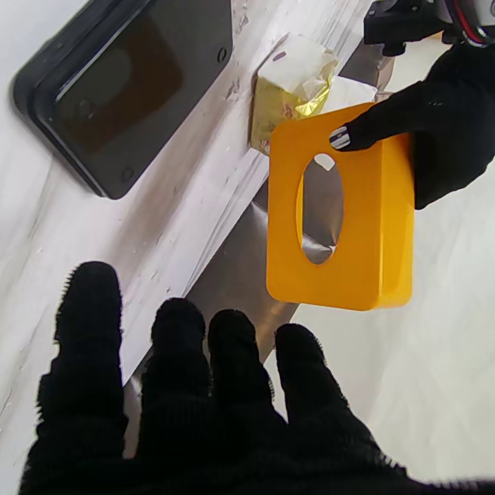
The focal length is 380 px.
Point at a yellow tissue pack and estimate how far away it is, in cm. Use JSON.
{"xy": [296, 73], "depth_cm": 42.9}
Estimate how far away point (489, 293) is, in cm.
71.7
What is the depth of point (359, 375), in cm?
64.4
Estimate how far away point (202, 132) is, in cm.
38.4
